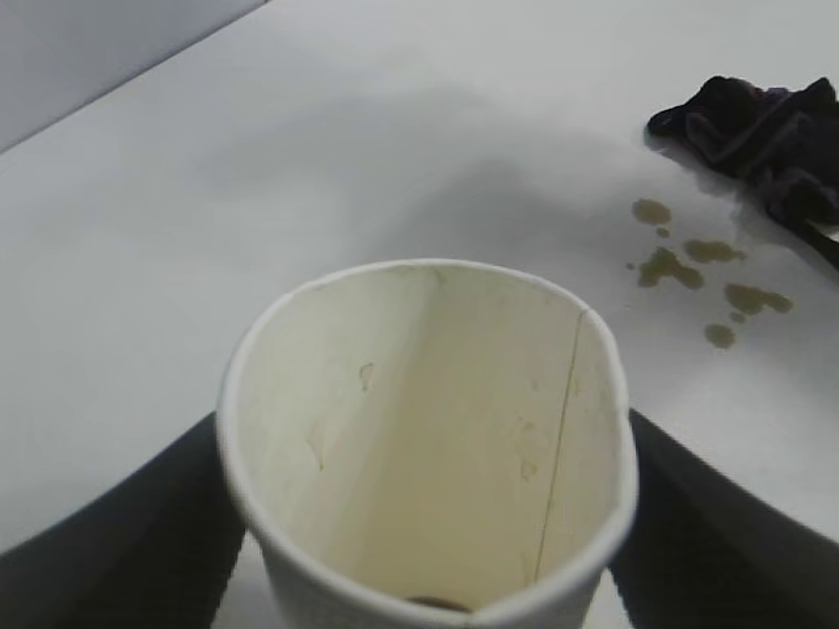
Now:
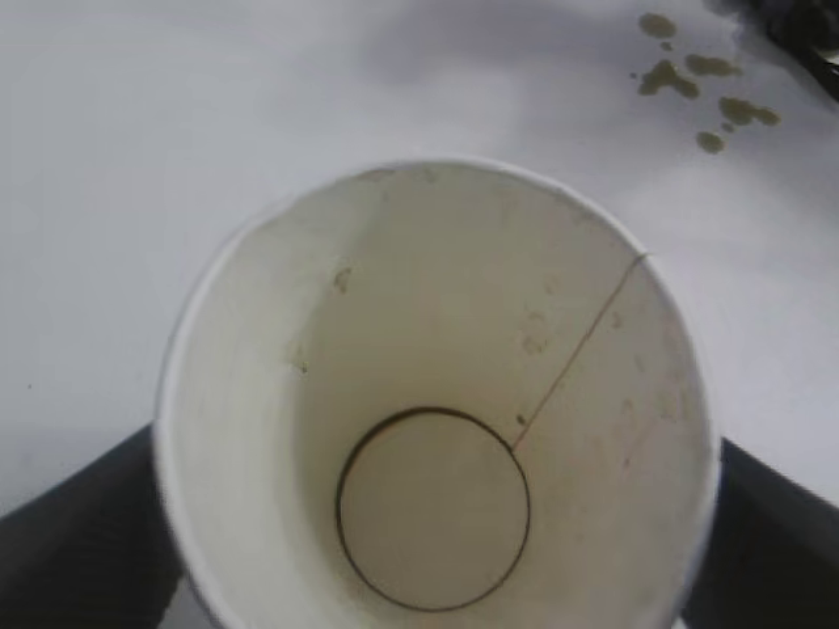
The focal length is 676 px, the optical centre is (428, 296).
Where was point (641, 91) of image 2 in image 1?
[640, 282]
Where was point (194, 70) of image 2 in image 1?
[181, 290]
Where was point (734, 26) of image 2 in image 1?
[732, 207]
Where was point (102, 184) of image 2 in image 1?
[77, 424]
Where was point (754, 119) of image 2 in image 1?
[765, 307]
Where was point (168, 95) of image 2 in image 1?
[153, 319]
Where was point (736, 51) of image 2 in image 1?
[736, 233]
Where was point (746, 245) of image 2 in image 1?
[774, 454]
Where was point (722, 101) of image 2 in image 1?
[729, 288]
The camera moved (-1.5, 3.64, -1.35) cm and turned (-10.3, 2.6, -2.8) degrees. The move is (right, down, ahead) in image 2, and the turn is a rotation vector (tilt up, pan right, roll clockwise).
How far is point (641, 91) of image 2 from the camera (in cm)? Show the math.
Same point in image 1: (640, 282)
Lens distortion: small
Without the rotation = (640, 282) rotated by (10.3, -2.6, 2.8) degrees = (614, 169)
Shift in y = 169 - 91 = 78 px
Pixels from centre = 169 - 296 = -127 px
Depth = (focal length · move down - pixels from centre · move ahead) / shift = (676 · 3.64 - (-127) · (-1.35)) / 78 = (2460.64 - 171.45) / 78 = 2289.19 / 78 = 29.3 cm
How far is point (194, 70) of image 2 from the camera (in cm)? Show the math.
Same point in image 1: (181, 290)
Lens distortion: small
Without the rotation = (181, 290) rotated by (10.3, -2.6, 2.8) degrees = (144, 152)
Shift in y = 152 - 70 = 82 px
Pixels from centre = 152 - 296 = -144 px
Depth = (focal length · move down - pixels from centre · move ahead) / shift = (676 · 3.64 - (-144) · (-1.35)) / 82 = (2460.64 - 194.4) / 82 = 2266.24 / 82 = 27.6 cm
